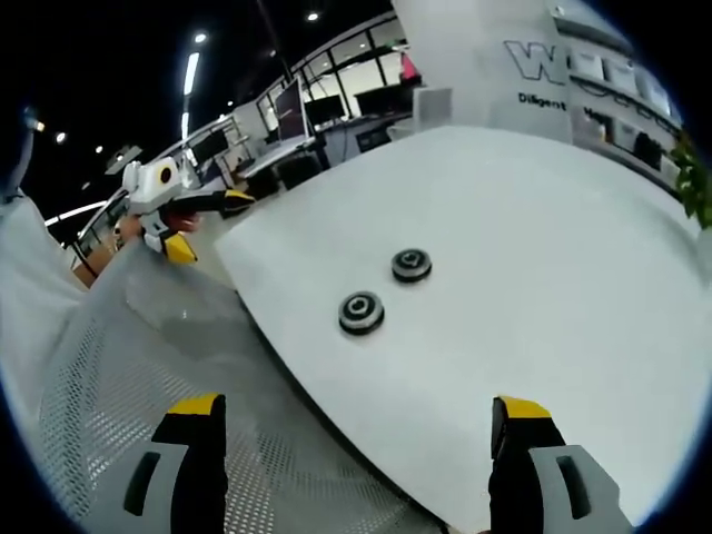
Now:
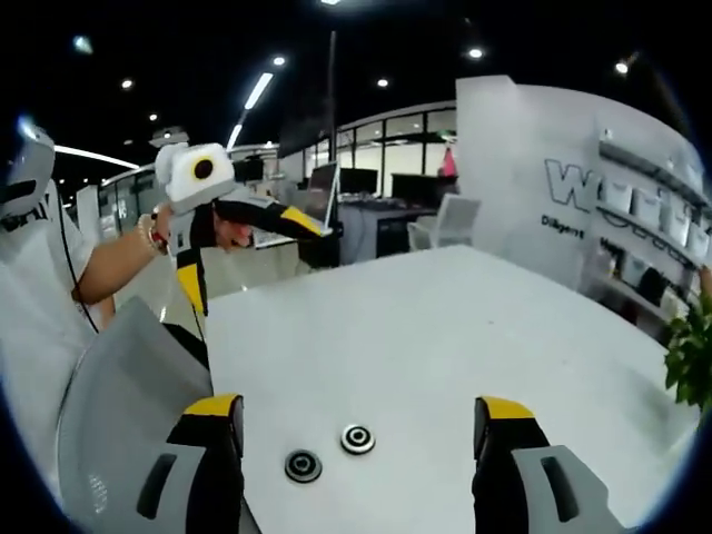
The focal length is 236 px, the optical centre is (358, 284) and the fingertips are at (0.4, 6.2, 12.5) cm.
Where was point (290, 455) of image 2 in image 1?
[344, 302]
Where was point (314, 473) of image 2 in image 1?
[374, 315]
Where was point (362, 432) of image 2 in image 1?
[414, 254]
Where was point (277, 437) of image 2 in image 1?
[324, 296]
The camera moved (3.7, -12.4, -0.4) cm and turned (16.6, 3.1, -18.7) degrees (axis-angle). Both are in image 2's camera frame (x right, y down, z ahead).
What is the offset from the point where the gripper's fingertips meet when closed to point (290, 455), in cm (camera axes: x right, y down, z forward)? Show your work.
In image 1: (344, 302)
Lens distortion: too large to triangulate
Estimated depth ≈ 21.0 cm
Right of the camera ≈ -7.8 cm
Down from the camera ≈ 19.6 cm
Offset = (right, down, depth) − fingertips = (-7.8, 19.6, 21.0) − (0.4, 6.2, 12.5) = (-8.2, 13.4, 8.5) cm
Is that point where the fingertips would close? no
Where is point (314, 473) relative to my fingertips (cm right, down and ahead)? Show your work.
In image 1: (374, 315)
Lens distortion: too large to triangulate
Estimated depth ≈ 19.2 cm
Right of the camera ≈ -4.8 cm
Down from the camera ≈ 20.5 cm
Offset = (right, down, depth) − fingertips = (-4.8, 20.5, 19.2) − (0.4, 6.2, 12.5) = (-5.2, 14.3, 6.7) cm
Is that point where the fingertips would close? no
